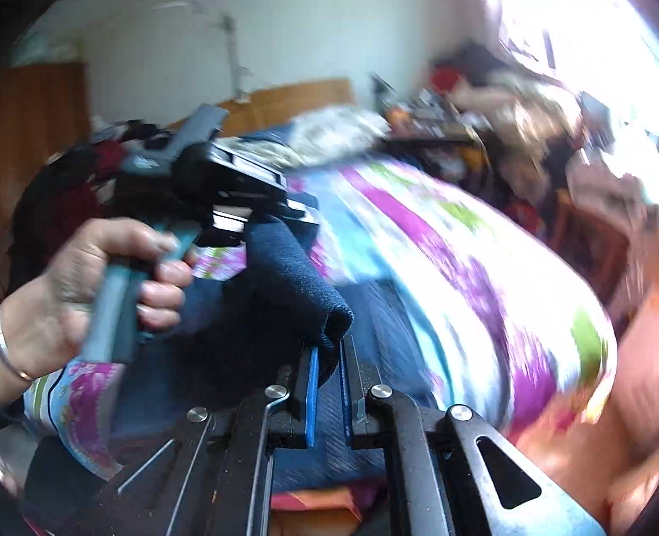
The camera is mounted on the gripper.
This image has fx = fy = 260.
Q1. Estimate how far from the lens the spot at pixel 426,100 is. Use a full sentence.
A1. The spot at pixel 426,100 lies at roughly 1.44 meters from the camera.

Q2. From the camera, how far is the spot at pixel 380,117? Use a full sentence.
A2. Seen from the camera, the spot at pixel 380,117 lies at a depth of 1.53 meters.

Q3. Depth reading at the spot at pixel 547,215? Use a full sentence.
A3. By my estimate, the spot at pixel 547,215 is 0.90 meters from the camera.

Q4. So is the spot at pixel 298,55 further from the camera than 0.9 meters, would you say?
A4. yep

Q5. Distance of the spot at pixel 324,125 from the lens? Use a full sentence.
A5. Measured from the camera, the spot at pixel 324,125 is 1.40 meters away.

